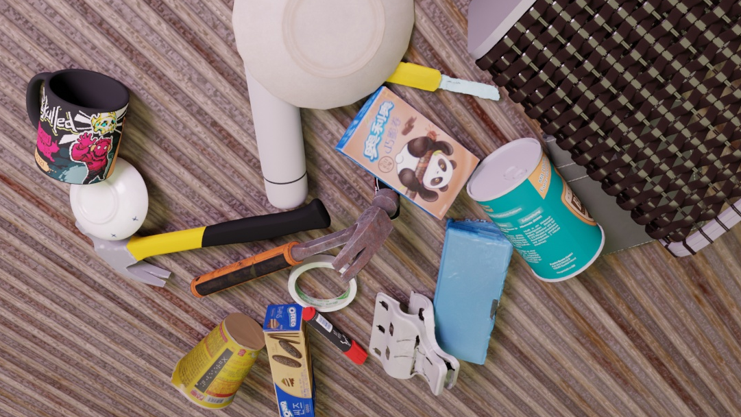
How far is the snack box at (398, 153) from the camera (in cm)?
72.5
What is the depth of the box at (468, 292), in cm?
87.5
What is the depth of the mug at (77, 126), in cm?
69.2
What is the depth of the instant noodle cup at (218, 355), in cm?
90.0
